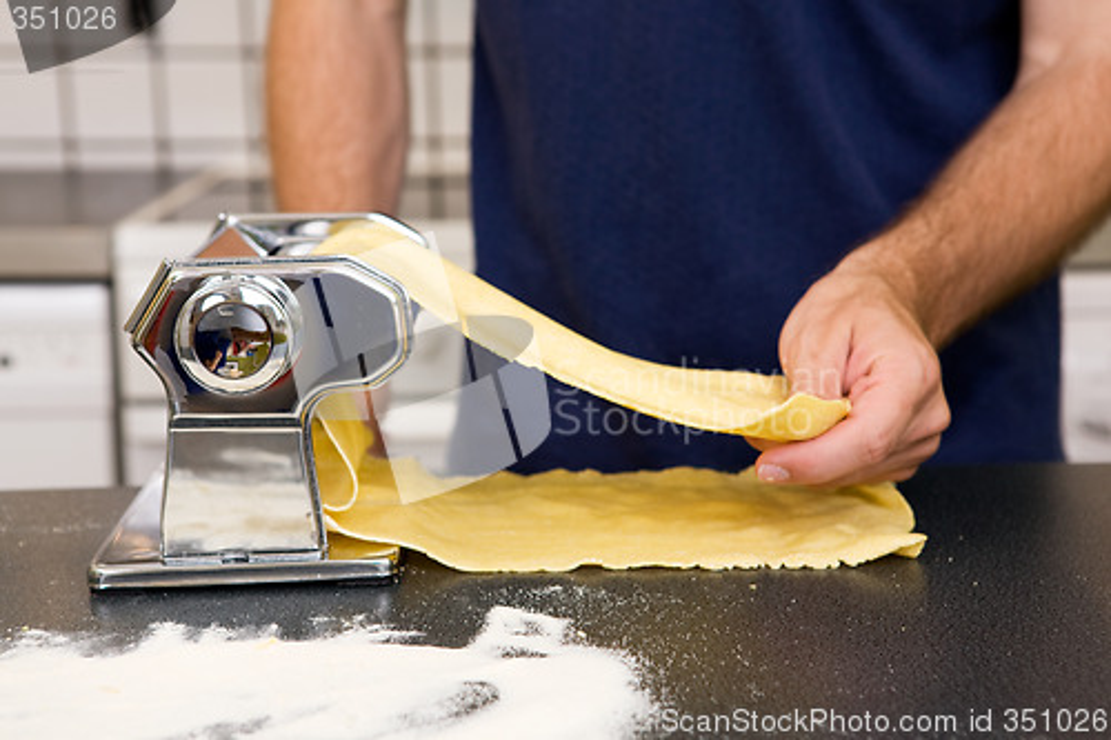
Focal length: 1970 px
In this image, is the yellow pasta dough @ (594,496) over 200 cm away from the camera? No.
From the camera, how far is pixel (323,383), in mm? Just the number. 777
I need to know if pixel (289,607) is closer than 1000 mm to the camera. Yes.
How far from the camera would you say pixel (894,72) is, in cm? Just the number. 110.1
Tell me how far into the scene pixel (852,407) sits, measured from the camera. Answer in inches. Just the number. 32.3
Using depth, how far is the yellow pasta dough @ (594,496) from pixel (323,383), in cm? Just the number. 16.7
